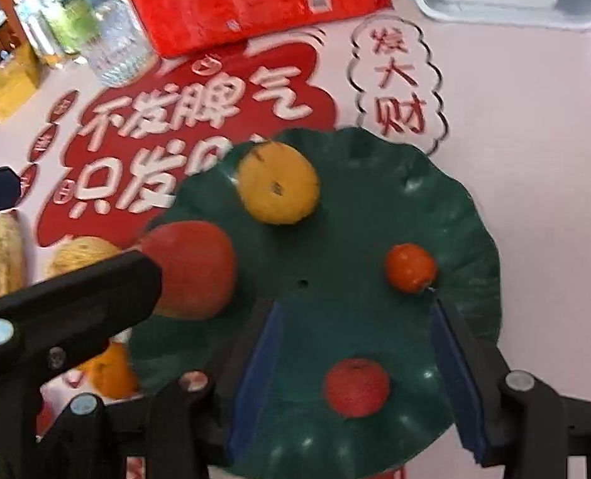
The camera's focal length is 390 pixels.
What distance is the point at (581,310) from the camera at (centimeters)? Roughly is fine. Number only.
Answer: 20
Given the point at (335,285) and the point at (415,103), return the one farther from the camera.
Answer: point at (415,103)
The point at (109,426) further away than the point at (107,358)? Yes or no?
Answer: No
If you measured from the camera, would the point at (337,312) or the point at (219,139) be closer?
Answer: point at (337,312)
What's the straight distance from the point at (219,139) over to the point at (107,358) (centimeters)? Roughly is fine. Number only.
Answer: 21
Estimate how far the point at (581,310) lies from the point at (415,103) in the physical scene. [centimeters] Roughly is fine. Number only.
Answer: 22
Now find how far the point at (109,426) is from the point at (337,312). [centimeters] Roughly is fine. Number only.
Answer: 17
